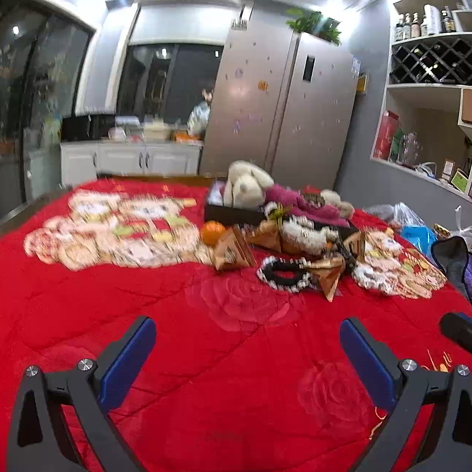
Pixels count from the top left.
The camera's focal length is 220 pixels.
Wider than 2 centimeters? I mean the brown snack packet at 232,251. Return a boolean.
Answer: true
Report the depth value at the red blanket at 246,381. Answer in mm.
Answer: approximately 155 millimeters
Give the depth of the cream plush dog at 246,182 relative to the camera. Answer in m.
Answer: approximately 0.398 meters
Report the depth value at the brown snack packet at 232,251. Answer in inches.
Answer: approximately 11.0 inches
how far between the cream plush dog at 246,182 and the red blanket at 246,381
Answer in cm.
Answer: approximately 33.3 centimeters
